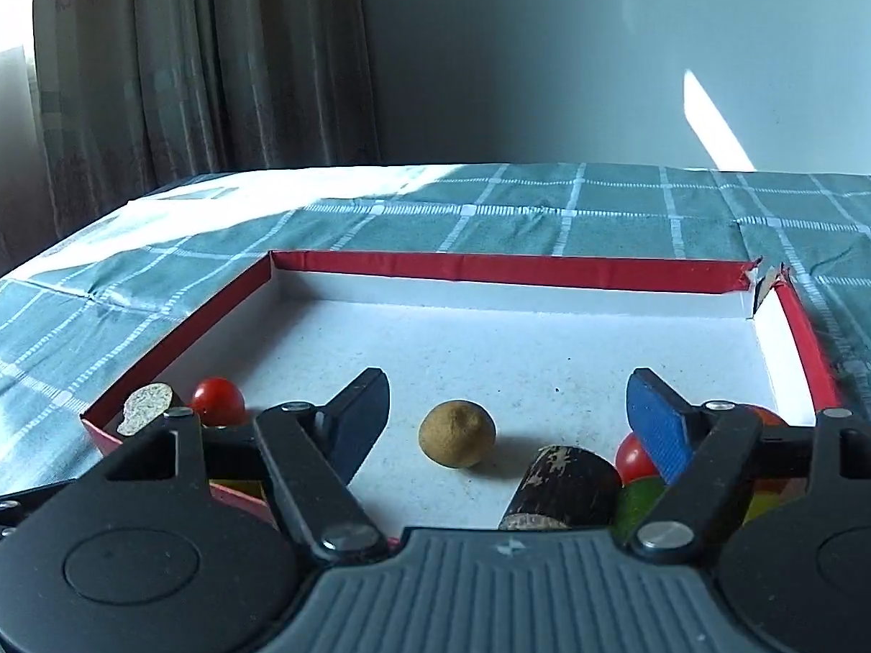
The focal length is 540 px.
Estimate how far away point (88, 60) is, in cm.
70.5
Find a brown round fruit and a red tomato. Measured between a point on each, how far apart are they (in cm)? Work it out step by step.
Brown round fruit: at (456, 434), depth: about 19.7 cm
Red tomato: at (216, 401), depth: about 21.3 cm
Offset in the image plane: about 11.3 cm
Depth offset = 21.3 - 19.7 = 1.6 cm
Total distance = sqrt(offset in the image plane^2 + depth offset^2) = sqrt(11.3^2 + 1.6^2) = 11.4 cm
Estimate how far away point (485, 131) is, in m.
1.21
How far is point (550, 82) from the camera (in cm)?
109.4
